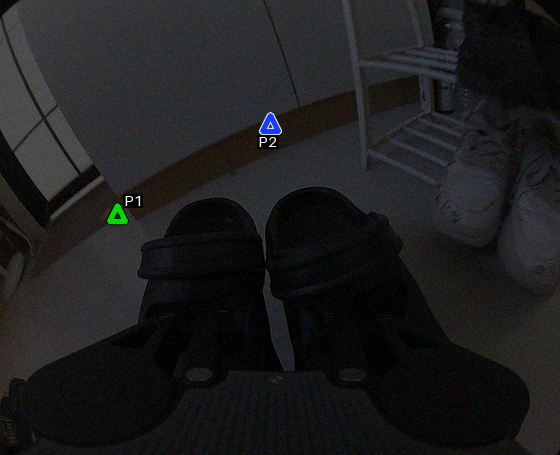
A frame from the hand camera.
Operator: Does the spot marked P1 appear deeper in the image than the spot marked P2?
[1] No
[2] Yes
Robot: 2
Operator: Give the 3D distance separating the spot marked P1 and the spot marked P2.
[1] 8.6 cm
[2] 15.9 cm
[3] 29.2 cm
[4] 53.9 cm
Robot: 4
